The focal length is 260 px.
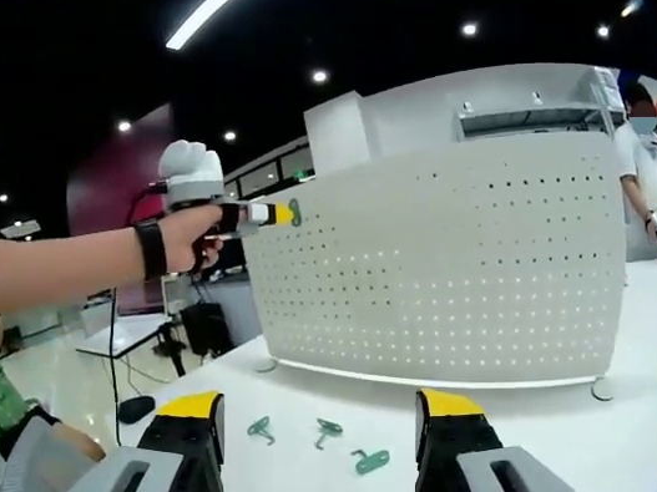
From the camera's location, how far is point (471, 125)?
1.911 metres

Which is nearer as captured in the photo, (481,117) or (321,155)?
(481,117)

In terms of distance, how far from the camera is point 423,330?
37.9 cm

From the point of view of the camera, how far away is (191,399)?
0.086 metres

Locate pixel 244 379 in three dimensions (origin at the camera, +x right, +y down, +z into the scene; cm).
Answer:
(-18.5, 29.3, 51.0)

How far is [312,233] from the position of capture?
0.466 metres

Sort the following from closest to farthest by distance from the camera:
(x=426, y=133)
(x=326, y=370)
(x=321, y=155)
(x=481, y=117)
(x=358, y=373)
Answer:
1. (x=358, y=373)
2. (x=326, y=370)
3. (x=481, y=117)
4. (x=426, y=133)
5. (x=321, y=155)

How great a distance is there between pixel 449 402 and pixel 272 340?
0.550m

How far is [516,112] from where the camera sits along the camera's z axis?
1581 mm

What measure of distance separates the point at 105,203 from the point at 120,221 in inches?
4.21

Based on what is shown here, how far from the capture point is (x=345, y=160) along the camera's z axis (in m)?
2.760

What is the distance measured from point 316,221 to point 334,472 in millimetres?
389

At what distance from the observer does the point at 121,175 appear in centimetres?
60.9

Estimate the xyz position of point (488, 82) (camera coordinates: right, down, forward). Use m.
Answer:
(1.698, -1.797, 2.033)

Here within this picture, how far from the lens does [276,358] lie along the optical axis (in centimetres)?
59.8

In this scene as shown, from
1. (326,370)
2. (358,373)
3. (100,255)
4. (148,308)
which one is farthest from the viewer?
(148,308)

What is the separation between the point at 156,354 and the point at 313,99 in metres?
3.863

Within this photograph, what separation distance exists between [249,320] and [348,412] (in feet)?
7.228

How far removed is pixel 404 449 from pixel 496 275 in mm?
262

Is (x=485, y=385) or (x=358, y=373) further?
(x=358, y=373)

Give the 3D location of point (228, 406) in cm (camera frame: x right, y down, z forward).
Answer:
(-18.8, 30.0, 40.4)

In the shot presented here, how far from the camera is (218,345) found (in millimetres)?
2399

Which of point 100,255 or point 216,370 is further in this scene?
point 216,370
